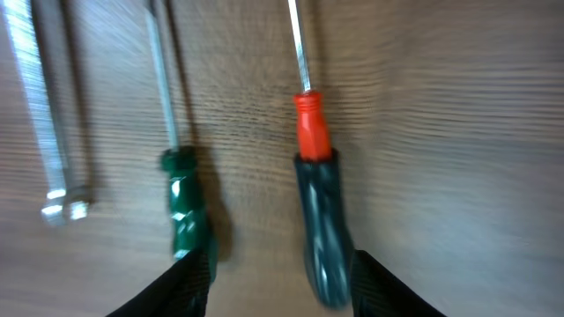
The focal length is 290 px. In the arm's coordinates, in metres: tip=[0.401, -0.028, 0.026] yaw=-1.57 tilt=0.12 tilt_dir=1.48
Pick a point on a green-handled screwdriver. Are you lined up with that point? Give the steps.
Green-handled screwdriver: at (195, 237)
Going straight down, the gripper lands at: (289, 199)
Error right in the picture ≈ -0.040 m
Error up in the picture ≈ -0.014 m
Picture right, in the arm's axes = (cos(yaw), sin(yaw)) = (cos(-1.57), sin(-1.57)) = (0.001, -1.000)
Picture up, in the arm's axes = (-sin(yaw), cos(yaw)) = (1.000, 0.001)
Move = error right × picture right + error up × picture up = -0.040 × (0.001, -1.000) + (-0.014) × (1.000, 0.001) = (-0.014, 0.040) m
New position = tip + move = (0.401, -0.028) + (-0.014, 0.040) = (0.387, 0.012) m
Distance to move = √((-0.014)² + 0.040²) = 0.042 m
Lined up (within 0.02 m)? 0.042 ≥ 0.02, so no
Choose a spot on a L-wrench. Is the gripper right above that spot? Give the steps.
L-wrench: at (65, 207)
Going straight down, the gripper lands at: (289, 199)
Error right in the picture ≈ -0.114 m
Error up in the picture ≈ -0.012 m
Picture right, in the arm's axes = (cos(yaw), sin(yaw)) = (cos(-1.57), sin(-1.57)) = (0.001, -1.000)
Picture up, in the arm's axes = (-sin(yaw), cos(yaw)) = (1.000, 0.001)
Move = error right × picture right + error up × picture up = -0.114 × (0.001, -1.000) + (-0.012) × (1.000, 0.001) = (-0.012, 0.114) m
New position = tip + move = (0.401, -0.028) + (-0.012, 0.114) = (0.389, 0.086) m
Distance to move = √((-0.012)² + 0.114²) = 0.115 m
Lined up (within 0.02 m)? 0.115 ≥ 0.02, so no
